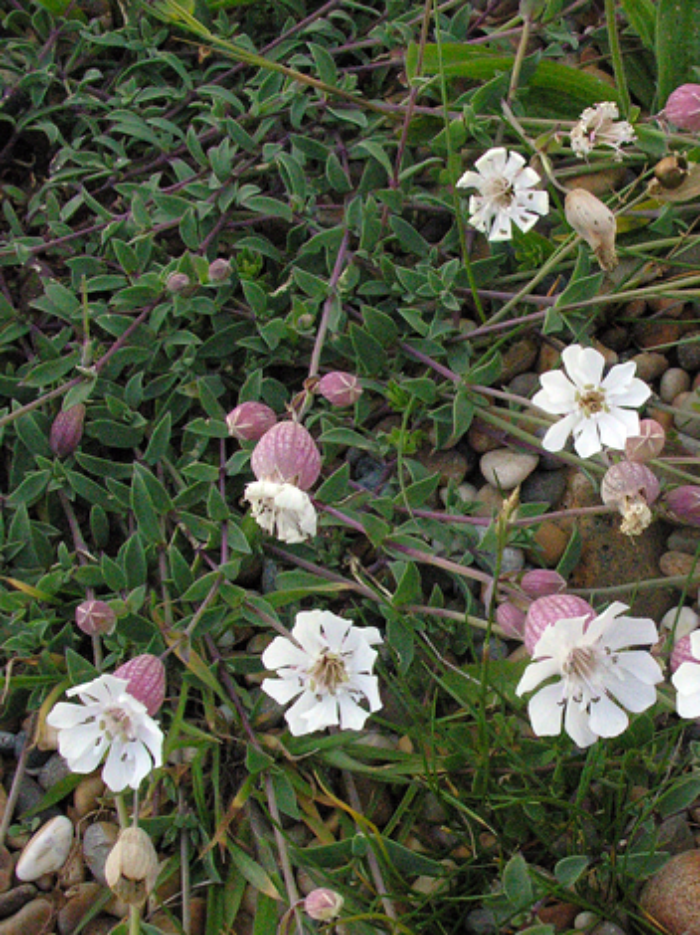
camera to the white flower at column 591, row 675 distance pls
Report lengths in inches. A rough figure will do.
10 in

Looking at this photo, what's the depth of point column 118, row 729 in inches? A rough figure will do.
10 in

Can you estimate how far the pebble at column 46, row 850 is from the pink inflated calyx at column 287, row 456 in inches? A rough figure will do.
4 in

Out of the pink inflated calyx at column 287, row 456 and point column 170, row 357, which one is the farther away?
point column 170, row 357

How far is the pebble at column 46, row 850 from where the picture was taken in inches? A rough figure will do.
11 in

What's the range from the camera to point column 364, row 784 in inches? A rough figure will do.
11 in

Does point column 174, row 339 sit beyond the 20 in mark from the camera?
no

